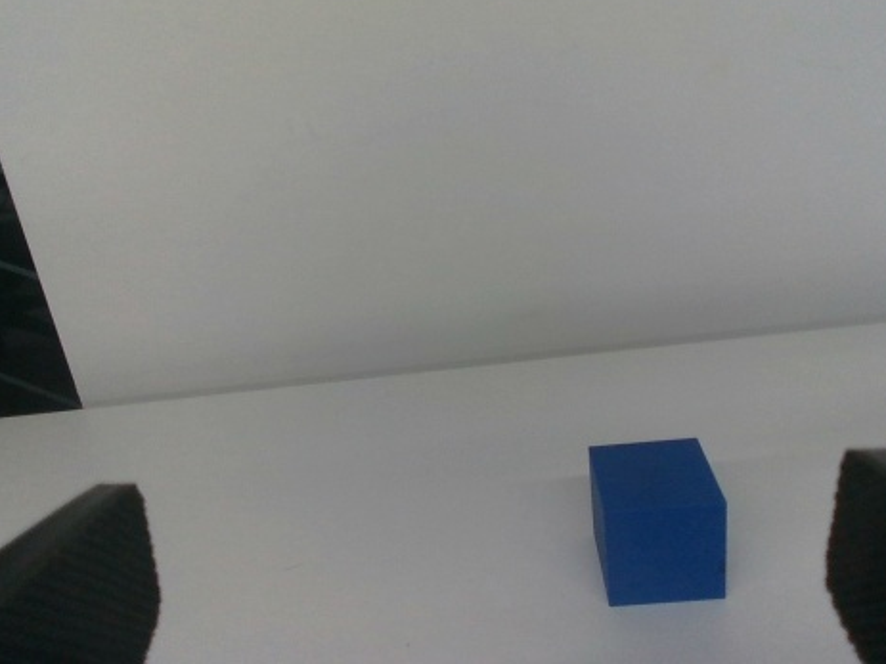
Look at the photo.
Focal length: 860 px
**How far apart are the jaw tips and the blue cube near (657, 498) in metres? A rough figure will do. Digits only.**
0.25

